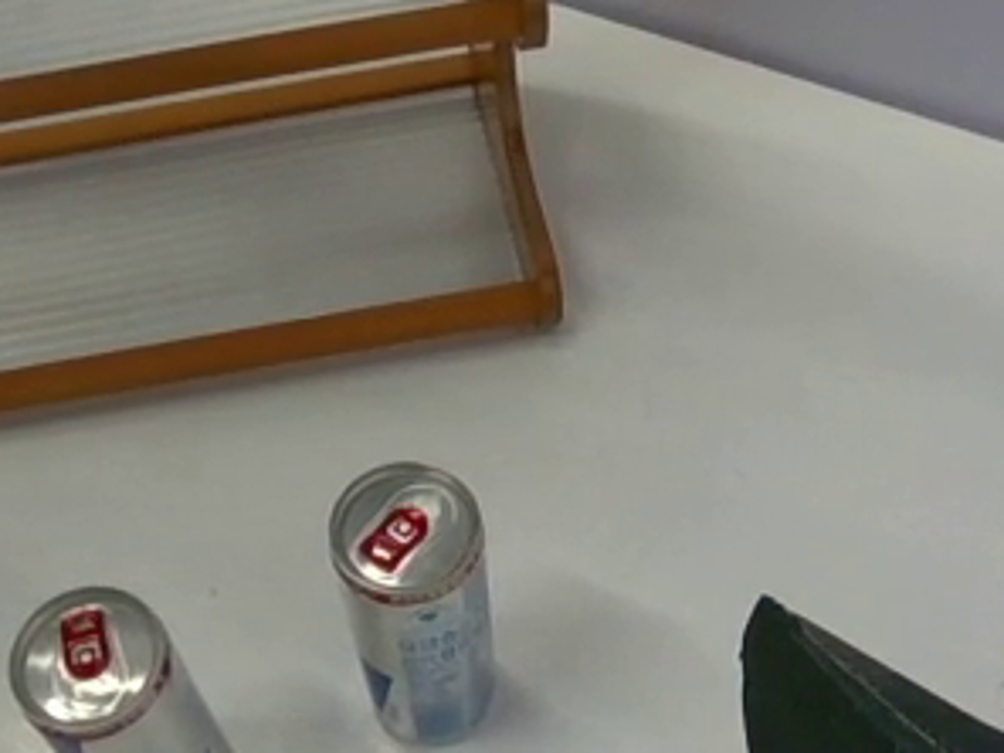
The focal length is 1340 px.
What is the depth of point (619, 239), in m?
0.681
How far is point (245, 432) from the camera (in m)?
0.636
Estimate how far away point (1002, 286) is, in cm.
64.5
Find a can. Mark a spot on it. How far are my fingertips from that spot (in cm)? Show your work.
Where the fingertips would meet: at (352, 640), depth ≈ 14.9 cm
Can: at (408, 530), depth ≈ 44.6 cm
Ahead = object depth - fingertip depth = 44.6 - 14.9 = 29.7 cm
Right of the fingertips ≈ 0.8 cm
Down from the fingertips ≈ 0.0 cm
Distance = sqrt(ahead^2 + right^2 + down^2) = sqrt(29.7^2 + 0.8^2 + 0.0^2) = 29.7 cm
